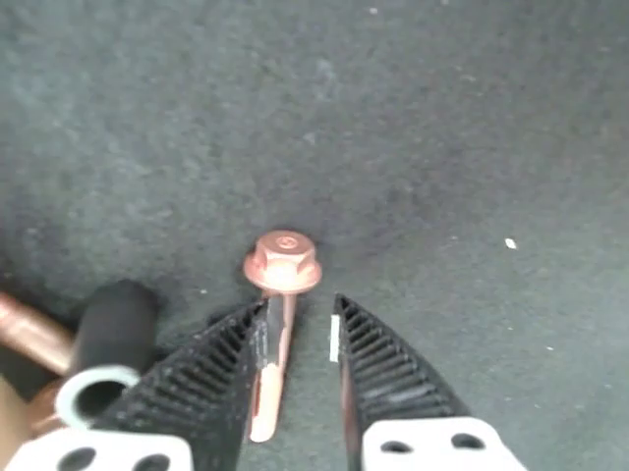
(1) For this image, determine the depth of the point at (397, 325). (Unit: millimeters)
Solution: 153 millimeters.
(2) Estimate the distance between the camera and the black sleeve located at (116, 320). (Unit: millimeters)
Solution: 113 millimeters.
(3) Please determine how far apart the copper bolt located at (283, 263) and the black sleeve located at (116, 320) are. (Unit: millimeters)
Solution: 45 millimeters.
(4) What's the camera depth reading for the point at (102, 43)? (Unit: millimeters)
Solution: 93 millimeters.
